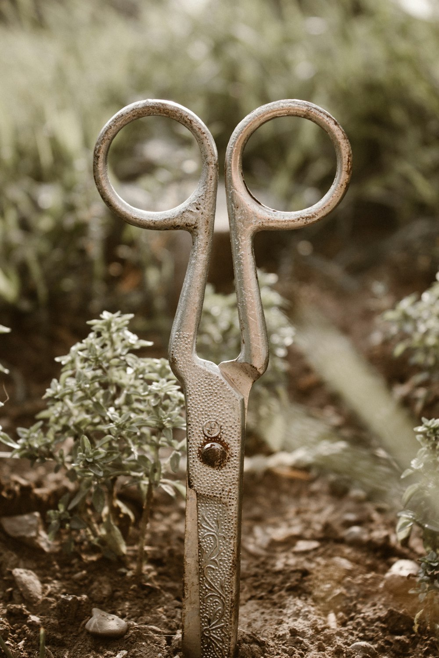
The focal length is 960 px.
Does the scissor handle ring at column 196, row 198 surpass 2 inches in width? Return a boolean.
=> False
Taking depth into account, what's the distance between the plant stem at column 143, row 527 and the scissor handle ring at column 196, row 198 (inches)? No need to be exact.
=> 4
